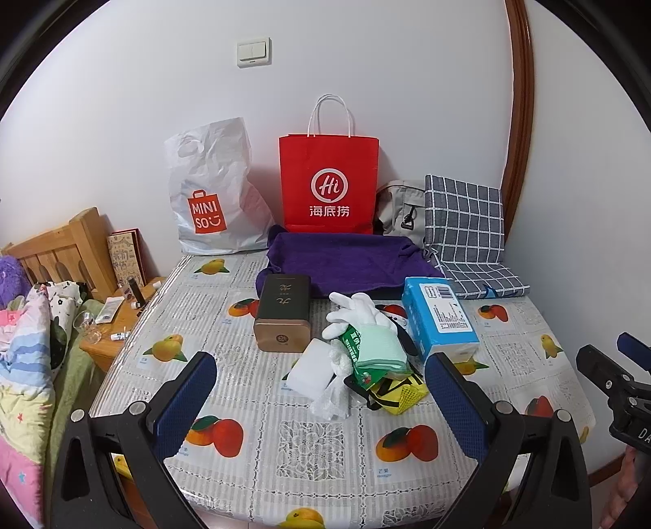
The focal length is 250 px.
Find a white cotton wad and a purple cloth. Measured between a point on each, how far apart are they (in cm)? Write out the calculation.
White cotton wad: at (310, 375), depth ≈ 29.9 cm
Purple cloth: at (344, 263), depth ≈ 56.5 cm
Offset in the image plane ≈ 17.3 cm
Depth offset = 56.5 - 29.9 = 26.6 cm
Straight-line distance = √(offset in the image plane² + depth offset²) = √(17.3² + 26.6²) = 31.7 cm
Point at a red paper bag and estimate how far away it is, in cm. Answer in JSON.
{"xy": [328, 175], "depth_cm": 53.7}
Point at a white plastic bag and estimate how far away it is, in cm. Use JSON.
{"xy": [222, 213], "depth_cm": 49.8}
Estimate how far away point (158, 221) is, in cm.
69.5
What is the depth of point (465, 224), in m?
0.541
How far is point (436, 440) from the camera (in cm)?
25.0
